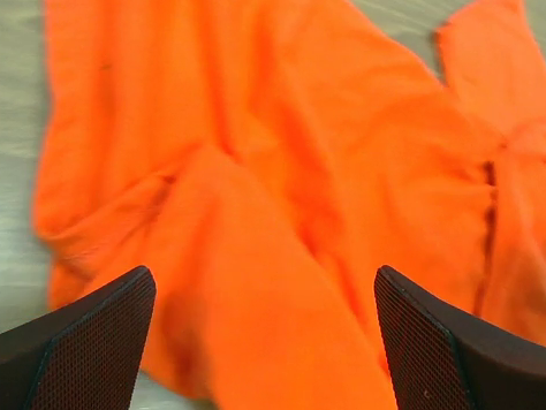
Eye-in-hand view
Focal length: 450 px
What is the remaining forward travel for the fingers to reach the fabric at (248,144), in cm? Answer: About 11.2 cm
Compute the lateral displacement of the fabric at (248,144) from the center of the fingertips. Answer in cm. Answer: 1.2 cm to the left
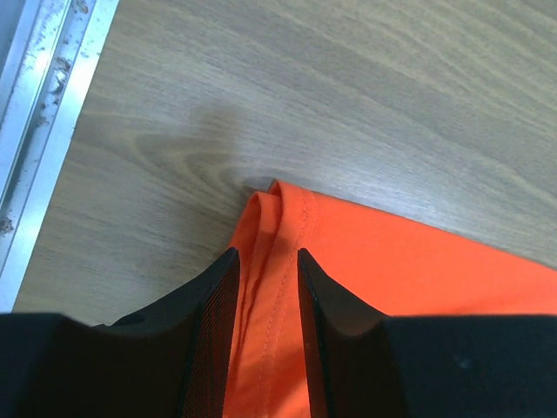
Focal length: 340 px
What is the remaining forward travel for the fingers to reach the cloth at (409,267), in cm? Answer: About 1.3 cm
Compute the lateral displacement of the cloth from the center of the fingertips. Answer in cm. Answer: 7.7 cm to the right
